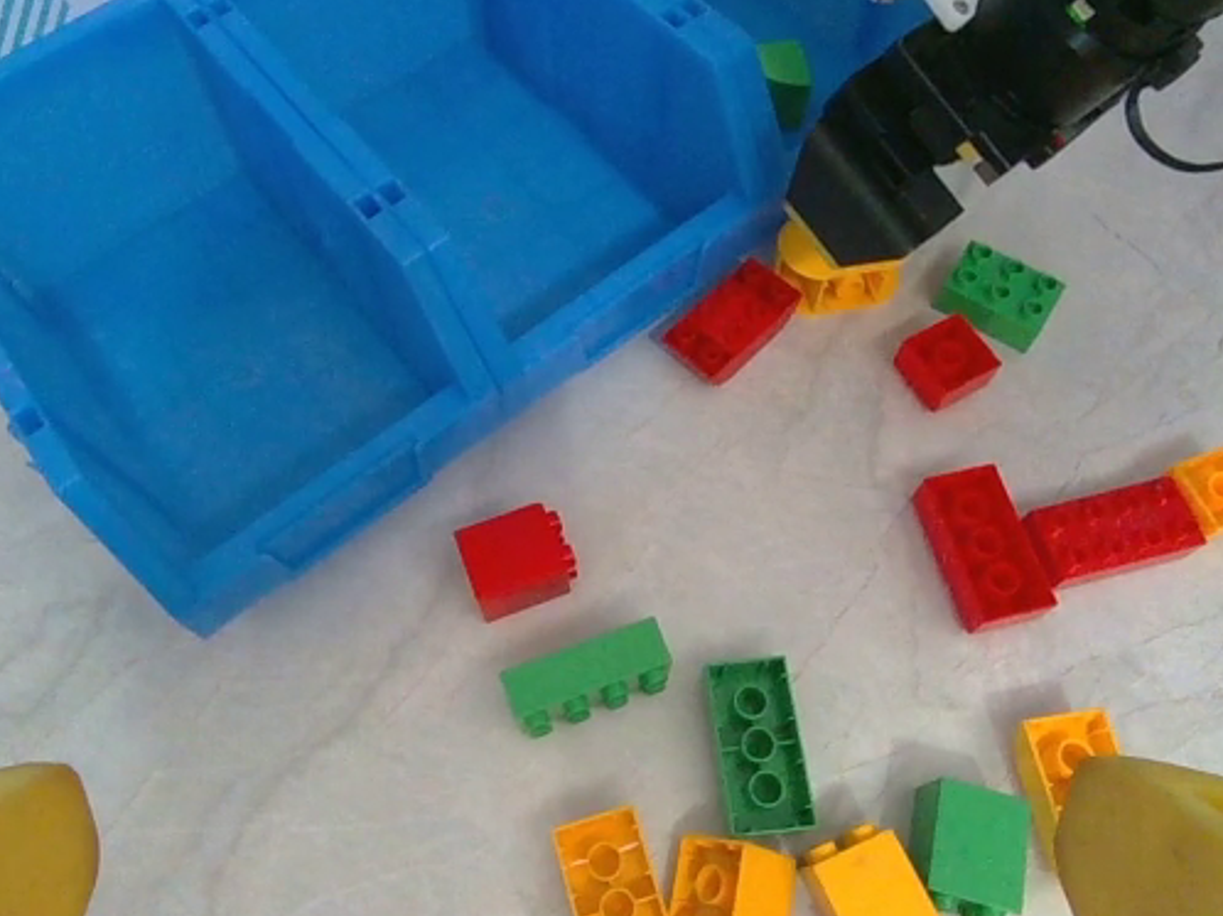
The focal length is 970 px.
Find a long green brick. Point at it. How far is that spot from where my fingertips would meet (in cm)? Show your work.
Where the fingertips would meet: at (574, 815), depth ≈ 9.3 cm
Long green brick: at (566, 681), depth ≈ 36.4 cm
Ahead = object depth - fingertip depth = 36.4 - 9.3 = 27.1 cm
Right of the fingertips ≈ -0.1 cm
Down from the fingertips ≈ 5.2 cm
Distance = √(ahead² + right² + down²) = √(27.1² + (-0.1)² + 5.2²) = 27.6 cm
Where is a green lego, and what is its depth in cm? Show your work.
Position in the image: (1008, 298)
Edges: (955, 273), (1047, 319)
Apparent span = √((1047 - 955)² + (319 - 273)²) = 103 px
Actual span ≈ 4.6 cm
Depth = focal length · actual span / apparent span = 970 · 4.6 / 103 = 43.3 cm
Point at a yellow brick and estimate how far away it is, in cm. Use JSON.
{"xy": [865, 887], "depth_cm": 32.9}
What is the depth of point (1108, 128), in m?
0.508
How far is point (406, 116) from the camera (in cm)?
52.4
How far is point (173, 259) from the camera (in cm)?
49.0
